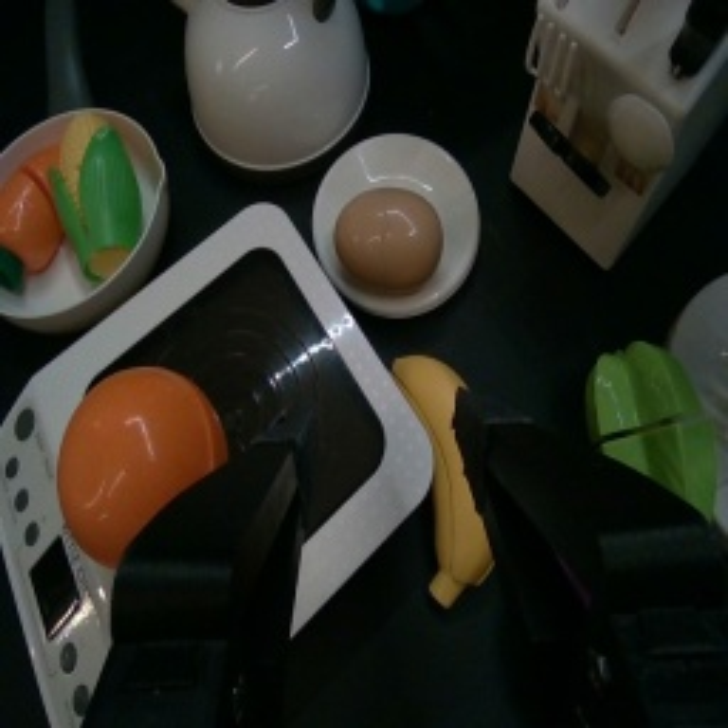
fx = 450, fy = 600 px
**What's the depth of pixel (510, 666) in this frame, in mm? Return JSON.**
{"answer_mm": 199}

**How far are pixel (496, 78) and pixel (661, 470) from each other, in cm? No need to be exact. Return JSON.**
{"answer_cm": 23}

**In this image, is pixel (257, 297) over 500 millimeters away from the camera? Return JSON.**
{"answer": false}

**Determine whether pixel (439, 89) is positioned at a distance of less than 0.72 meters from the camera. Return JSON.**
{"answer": true}

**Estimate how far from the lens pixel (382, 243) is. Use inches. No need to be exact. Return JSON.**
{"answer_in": 9}

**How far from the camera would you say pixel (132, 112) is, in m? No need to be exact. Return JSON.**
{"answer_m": 0.33}

